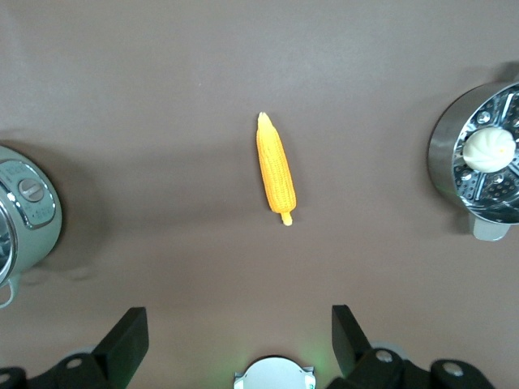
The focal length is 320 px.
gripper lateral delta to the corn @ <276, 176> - right 0.04m
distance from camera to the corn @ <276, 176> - 0.54m
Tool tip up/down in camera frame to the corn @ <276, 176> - up
